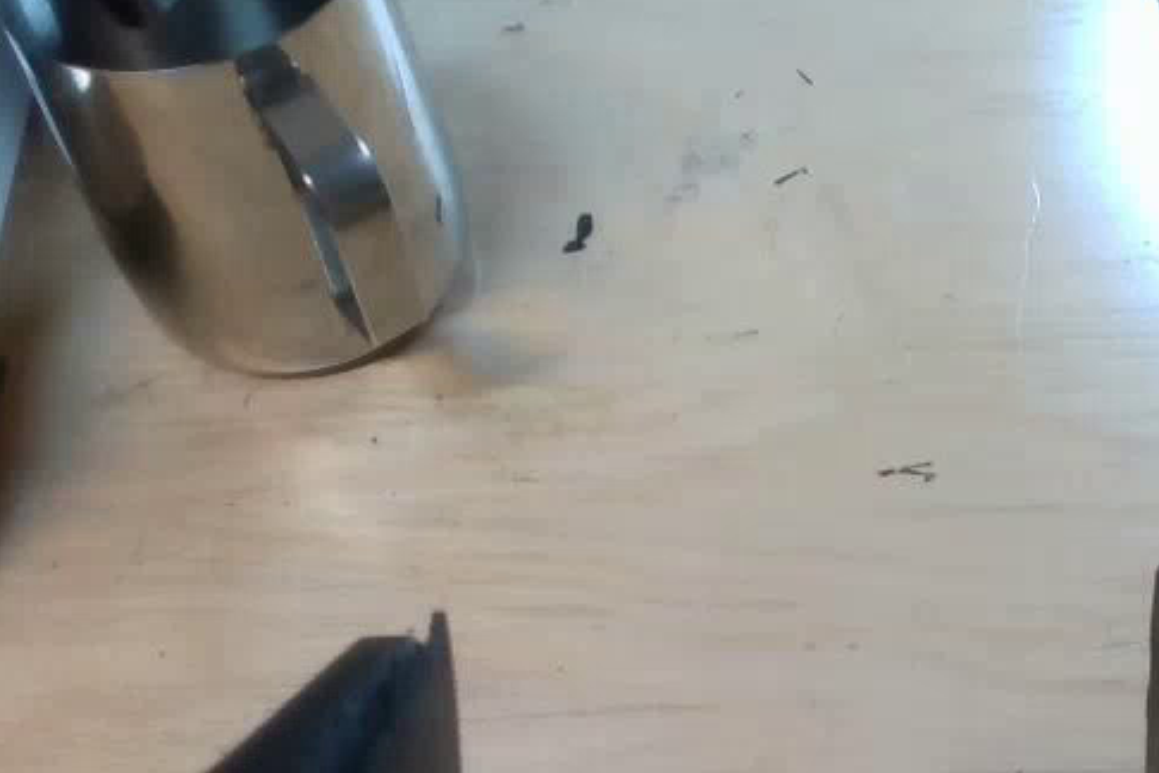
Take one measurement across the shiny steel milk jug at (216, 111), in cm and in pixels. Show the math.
True size ≈ 7.0 cm
Endpoints: (68, 162), (406, 47)
Apparent size = sqrt((406 - 68)^2 + (162 - 47)^2) = 357 px
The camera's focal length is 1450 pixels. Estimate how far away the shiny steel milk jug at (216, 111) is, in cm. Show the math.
Distance from the camera = focal length * true size / apparent size = 1450 * 7.0 / 357 = 28.4 cm
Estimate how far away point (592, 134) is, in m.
0.388
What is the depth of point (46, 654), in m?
0.301
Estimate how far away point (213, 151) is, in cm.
27.8
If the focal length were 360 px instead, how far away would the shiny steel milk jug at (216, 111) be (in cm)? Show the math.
Distance from the camera = focal length * true size / apparent size = 360 * 7.0 / 357 = 7.1 cm
